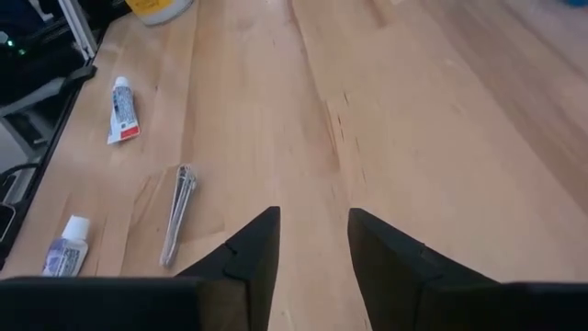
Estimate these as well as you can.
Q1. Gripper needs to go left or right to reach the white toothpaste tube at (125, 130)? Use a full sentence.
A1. To center on the white toothpaste tube at (125, 130), the arm must translate left.

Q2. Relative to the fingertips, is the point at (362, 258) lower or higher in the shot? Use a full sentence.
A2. The point at (362, 258) is lower in the shot.

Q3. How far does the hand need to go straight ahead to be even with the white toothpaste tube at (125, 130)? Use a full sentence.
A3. Measured along the approach axis, the fingertips are short of the white toothpaste tube at (125, 130) by 224 millimetres.

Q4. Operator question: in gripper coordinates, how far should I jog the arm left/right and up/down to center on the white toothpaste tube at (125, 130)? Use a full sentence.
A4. To line the gripper up with the white toothpaste tube at (125, 130) in its own frame, it should move 192 millimetres to the left and 21 millimetres down.

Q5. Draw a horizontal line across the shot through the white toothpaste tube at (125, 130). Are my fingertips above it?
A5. No.

